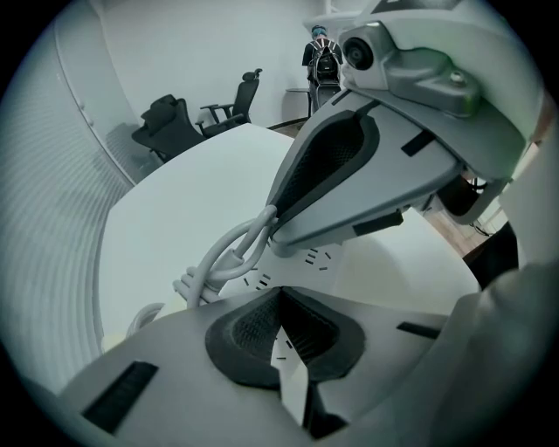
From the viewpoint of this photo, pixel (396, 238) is 6 inches away.
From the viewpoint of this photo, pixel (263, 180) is 9 inches away.
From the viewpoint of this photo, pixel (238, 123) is 54 inches away.
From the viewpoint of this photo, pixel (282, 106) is 74 inches away.
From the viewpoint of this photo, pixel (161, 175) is 11 inches away.
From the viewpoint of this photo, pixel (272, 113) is 75 inches away.
